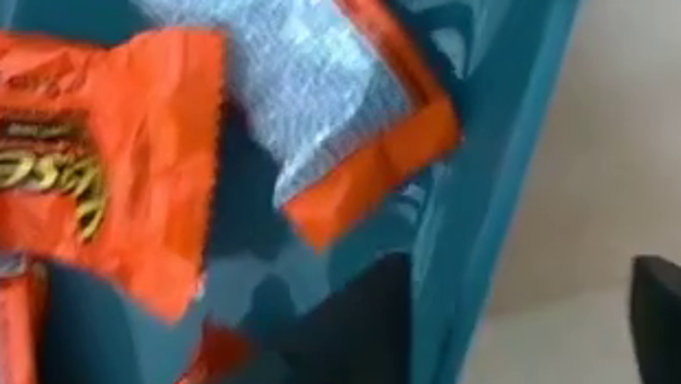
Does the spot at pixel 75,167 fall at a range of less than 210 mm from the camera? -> yes
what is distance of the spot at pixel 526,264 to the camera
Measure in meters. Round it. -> roughly 0.14 m
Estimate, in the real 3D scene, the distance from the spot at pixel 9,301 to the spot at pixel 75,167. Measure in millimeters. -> roughly 32 mm
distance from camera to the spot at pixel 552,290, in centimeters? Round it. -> roughly 14 cm
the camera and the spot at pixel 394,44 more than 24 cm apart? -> no
